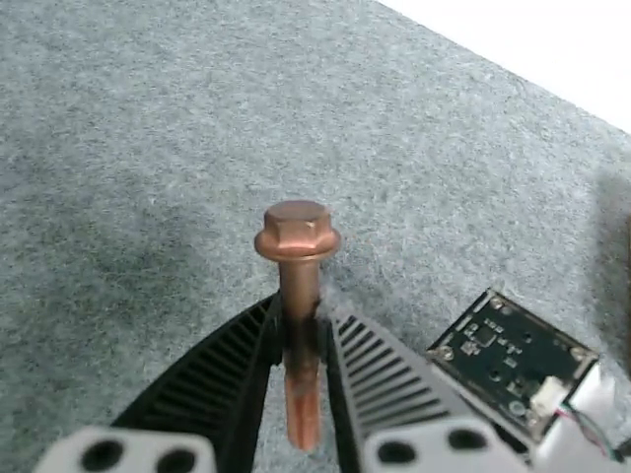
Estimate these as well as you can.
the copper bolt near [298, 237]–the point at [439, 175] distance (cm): 25.2
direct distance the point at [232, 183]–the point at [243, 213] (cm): 2.5
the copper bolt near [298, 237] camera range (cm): 10.8
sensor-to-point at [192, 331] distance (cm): 23.5
